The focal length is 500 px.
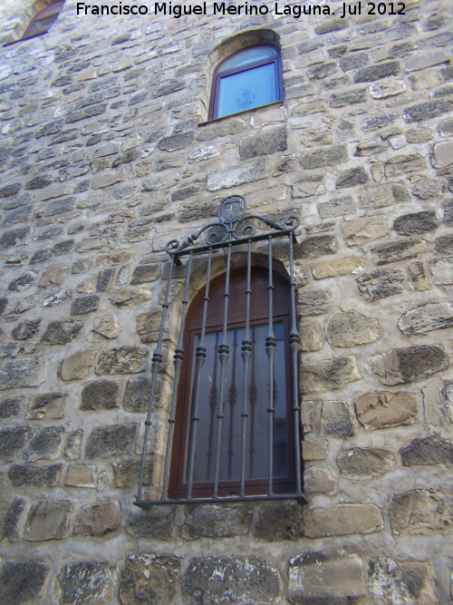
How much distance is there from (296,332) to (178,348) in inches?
22.9

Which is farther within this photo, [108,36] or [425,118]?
[108,36]

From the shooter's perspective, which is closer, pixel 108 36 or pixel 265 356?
pixel 265 356

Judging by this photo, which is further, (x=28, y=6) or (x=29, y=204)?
(x=28, y=6)

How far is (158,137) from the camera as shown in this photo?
3.63 m

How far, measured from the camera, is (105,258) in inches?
122

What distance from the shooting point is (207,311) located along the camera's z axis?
2.74 m

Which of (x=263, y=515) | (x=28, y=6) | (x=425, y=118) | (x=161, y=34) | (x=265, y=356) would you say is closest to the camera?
(x=263, y=515)

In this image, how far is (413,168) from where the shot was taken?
271cm

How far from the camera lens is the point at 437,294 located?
2242mm

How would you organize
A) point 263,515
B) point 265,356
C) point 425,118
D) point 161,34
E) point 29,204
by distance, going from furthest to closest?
point 161,34 → point 29,204 → point 425,118 → point 265,356 → point 263,515

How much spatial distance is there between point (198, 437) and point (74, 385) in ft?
2.43

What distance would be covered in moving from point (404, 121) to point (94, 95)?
2.65 m

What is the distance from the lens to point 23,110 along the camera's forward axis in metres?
4.56

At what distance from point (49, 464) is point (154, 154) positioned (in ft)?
7.10

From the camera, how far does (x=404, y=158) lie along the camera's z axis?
277cm

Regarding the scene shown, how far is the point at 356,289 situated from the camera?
238 centimetres

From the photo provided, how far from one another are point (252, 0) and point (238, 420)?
148 inches

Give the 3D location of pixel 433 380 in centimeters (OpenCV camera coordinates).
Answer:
(84, 32, 203)

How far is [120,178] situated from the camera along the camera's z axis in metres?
3.50

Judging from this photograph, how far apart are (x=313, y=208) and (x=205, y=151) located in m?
1.00

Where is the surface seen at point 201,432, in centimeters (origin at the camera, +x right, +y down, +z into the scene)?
(-12, 62, 238)

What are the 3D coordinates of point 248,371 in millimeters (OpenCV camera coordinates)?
(105, 325, 2363)
